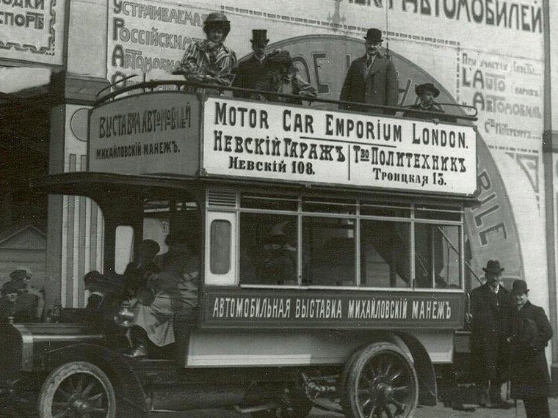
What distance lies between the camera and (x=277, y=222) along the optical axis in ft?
33.9

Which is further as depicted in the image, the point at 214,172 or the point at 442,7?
the point at 442,7

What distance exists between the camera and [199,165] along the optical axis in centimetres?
966

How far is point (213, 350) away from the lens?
9.89 m

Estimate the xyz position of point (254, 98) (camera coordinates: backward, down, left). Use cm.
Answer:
(-1076, -107, 24)

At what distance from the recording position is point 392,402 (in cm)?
1076

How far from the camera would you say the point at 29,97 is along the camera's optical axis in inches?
510

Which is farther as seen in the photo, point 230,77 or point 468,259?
point 468,259

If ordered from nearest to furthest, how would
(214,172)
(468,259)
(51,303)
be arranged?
(214,172) < (51,303) < (468,259)

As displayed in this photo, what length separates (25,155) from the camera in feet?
45.1

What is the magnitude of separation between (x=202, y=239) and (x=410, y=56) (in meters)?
6.18

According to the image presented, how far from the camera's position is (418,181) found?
1111cm

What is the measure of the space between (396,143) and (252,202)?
181cm

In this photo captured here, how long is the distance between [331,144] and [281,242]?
3.46ft

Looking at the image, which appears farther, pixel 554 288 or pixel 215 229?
pixel 554 288

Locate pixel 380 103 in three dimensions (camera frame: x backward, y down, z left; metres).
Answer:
(-12.51, -1.19, -1.14)

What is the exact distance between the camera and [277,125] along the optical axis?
1028 cm

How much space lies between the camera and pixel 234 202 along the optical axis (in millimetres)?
9920

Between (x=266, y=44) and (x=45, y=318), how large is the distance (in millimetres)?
3705

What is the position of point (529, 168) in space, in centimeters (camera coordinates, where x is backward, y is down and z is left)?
(-1601, -59, -361)

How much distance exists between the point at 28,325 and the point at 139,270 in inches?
44.1

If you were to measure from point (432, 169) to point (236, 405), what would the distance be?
3108 mm

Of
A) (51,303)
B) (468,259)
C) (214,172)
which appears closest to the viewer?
(214,172)
